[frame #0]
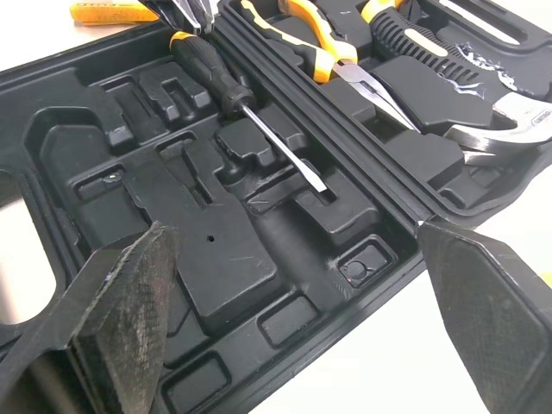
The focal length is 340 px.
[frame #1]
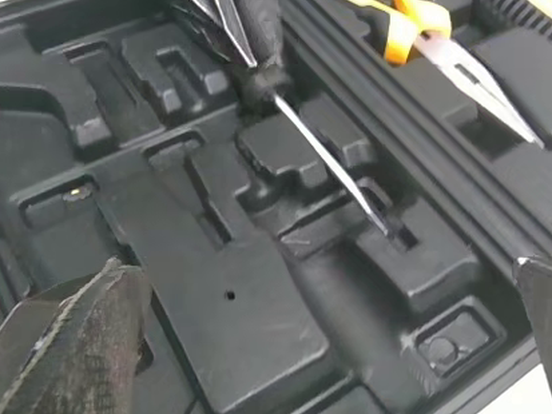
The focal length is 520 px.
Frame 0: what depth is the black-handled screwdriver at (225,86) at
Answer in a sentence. It's 20.8 centimeters away.
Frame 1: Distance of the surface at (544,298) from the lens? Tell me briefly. Approximately 8.8 centimeters.
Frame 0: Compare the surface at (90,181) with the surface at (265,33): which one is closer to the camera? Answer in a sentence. Pretty sure it's the surface at (90,181).
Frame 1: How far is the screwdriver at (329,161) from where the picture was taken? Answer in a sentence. That's 19.5 centimeters.
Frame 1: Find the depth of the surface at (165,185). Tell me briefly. 19.2 centimeters.
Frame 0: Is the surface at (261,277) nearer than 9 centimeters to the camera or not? Nope
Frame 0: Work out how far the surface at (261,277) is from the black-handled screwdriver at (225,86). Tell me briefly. About 12.2 centimeters.
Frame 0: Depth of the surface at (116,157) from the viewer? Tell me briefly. About 19.5 centimeters.
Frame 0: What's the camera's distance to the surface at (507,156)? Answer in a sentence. It's roughly 19.4 centimeters from the lens.
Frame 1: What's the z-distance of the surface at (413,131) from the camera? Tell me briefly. 19.5 centimeters or so.
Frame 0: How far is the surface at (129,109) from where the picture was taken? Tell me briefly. 21.3 centimeters or so.
